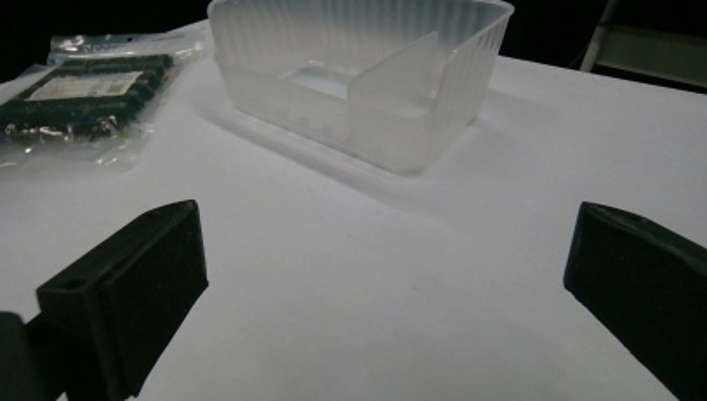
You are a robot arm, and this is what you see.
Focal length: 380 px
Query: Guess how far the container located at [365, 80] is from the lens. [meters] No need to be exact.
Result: 0.28
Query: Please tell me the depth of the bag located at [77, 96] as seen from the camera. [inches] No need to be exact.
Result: 14
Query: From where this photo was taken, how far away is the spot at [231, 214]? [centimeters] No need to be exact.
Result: 25
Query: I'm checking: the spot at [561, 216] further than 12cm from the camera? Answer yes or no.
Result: Yes
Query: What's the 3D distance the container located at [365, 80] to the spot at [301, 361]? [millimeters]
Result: 195
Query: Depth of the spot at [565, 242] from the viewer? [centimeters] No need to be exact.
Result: 23
